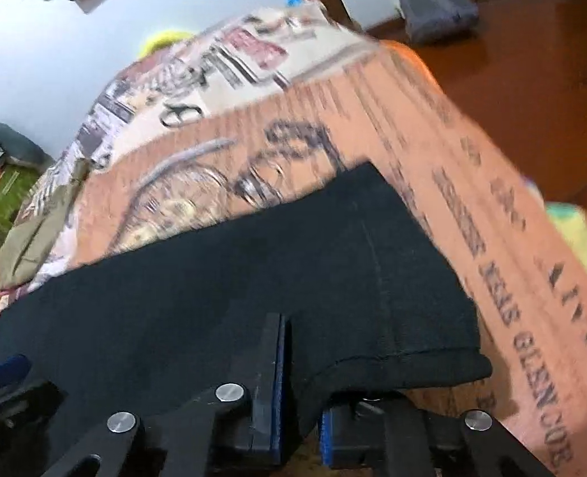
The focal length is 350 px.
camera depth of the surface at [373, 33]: 1454 millimeters
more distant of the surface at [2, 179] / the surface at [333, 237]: the surface at [2, 179]
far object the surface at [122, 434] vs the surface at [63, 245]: the surface at [63, 245]
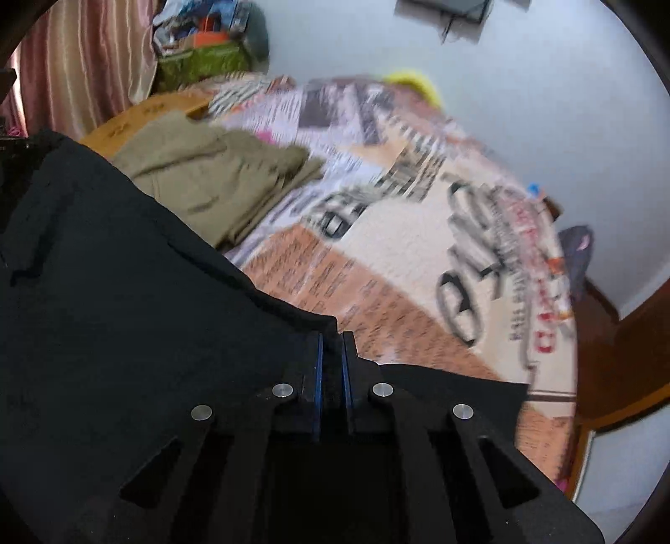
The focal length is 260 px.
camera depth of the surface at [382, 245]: 212 millimeters
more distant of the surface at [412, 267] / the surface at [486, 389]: the surface at [412, 267]
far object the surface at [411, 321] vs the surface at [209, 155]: the surface at [209, 155]
